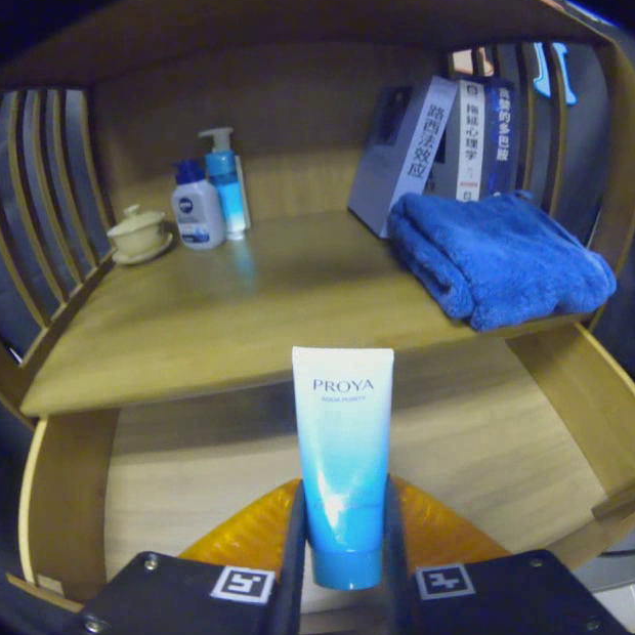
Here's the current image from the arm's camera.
The tube at (343, 374) width in cm?

3

How far off is the tube at (343, 374) from whoever took this picture in cm?

12

The blue towel is how far from the camera in cm?

21

